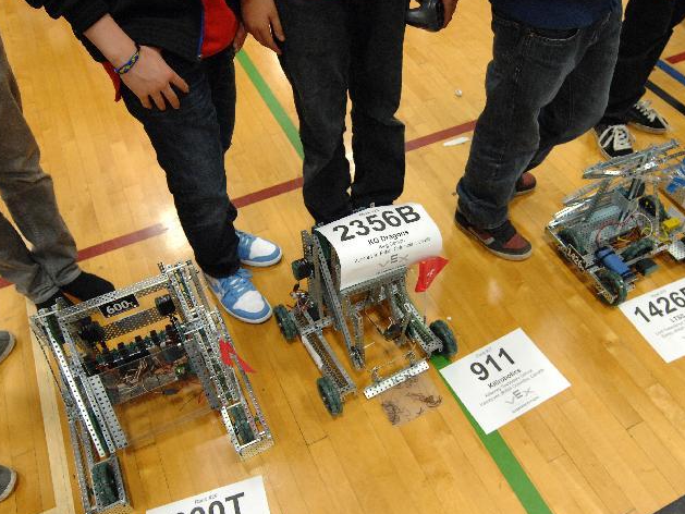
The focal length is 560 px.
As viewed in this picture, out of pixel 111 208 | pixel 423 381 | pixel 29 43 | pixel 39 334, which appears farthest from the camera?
pixel 29 43

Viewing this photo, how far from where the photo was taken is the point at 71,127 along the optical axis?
3411mm

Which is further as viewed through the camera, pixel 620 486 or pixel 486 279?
pixel 486 279

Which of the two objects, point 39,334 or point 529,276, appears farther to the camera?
point 529,276

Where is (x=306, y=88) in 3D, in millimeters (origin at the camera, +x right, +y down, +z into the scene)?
(-113, -536, 1803)

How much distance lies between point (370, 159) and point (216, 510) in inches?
54.8

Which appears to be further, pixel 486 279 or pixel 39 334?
pixel 486 279

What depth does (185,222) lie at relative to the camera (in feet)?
6.66

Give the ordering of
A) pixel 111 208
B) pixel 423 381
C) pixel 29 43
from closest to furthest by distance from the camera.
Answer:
pixel 423 381
pixel 111 208
pixel 29 43

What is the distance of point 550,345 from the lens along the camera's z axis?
222 centimetres

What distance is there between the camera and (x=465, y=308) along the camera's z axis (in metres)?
2.36

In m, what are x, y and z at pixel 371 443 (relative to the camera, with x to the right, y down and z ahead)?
(0.11, 0.68, 1.99)

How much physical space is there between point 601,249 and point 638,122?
120 centimetres

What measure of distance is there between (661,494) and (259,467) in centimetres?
138

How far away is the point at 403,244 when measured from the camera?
1.83m

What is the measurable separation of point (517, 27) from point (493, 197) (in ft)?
2.44

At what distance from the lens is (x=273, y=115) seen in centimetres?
338

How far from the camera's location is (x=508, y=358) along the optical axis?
2171 mm

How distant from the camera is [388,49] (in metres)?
1.82

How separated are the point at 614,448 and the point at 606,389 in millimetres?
233

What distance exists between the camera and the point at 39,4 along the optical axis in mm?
1352

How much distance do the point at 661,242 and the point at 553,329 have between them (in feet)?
2.16

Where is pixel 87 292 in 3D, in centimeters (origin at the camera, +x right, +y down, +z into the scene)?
(-105, 15, 233)
